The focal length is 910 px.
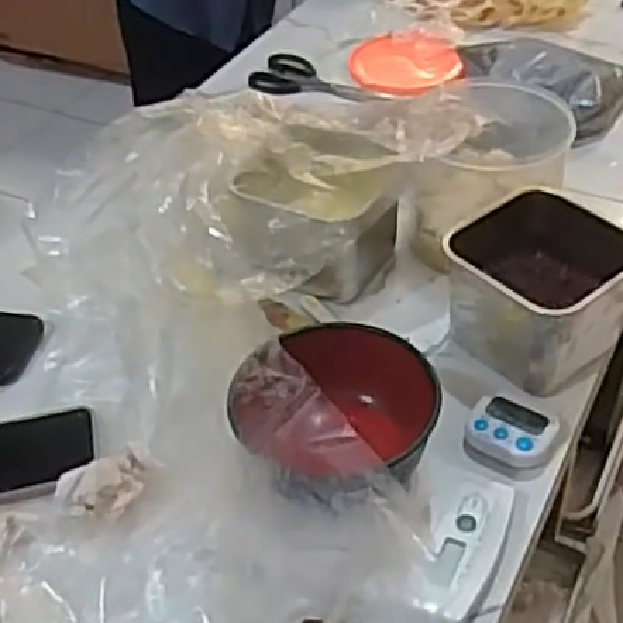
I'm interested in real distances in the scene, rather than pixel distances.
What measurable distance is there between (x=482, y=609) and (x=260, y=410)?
20.5 cm

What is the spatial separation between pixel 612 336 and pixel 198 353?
1.111 ft

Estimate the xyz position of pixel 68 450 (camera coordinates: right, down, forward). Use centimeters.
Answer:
(-19.9, 11.5, 75.9)

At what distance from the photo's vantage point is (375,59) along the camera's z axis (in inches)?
47.20

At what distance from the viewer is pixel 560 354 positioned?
28.30 inches

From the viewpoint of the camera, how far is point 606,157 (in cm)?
105.2

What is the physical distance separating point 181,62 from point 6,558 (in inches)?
46.15

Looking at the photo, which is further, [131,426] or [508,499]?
[131,426]

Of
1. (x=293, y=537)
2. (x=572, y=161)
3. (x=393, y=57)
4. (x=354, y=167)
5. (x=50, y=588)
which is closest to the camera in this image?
(x=293, y=537)

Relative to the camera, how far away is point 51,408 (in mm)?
769

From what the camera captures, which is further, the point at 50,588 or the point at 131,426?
the point at 131,426

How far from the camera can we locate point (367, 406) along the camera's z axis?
2.167 ft

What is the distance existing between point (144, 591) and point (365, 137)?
42.7 cm

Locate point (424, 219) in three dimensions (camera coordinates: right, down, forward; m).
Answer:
(0.111, -0.089, 0.881)

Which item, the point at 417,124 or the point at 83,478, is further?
the point at 417,124

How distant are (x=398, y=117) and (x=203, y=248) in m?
0.220

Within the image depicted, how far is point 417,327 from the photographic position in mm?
836

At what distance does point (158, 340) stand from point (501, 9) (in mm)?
805

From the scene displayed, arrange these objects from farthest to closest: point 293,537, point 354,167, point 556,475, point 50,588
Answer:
1. point 354,167
2. point 556,475
3. point 50,588
4. point 293,537

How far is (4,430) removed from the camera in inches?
29.32

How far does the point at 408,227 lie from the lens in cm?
89.2

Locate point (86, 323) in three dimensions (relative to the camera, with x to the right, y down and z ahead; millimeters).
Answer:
(-207, 12, 858)

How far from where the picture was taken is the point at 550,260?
0.791m
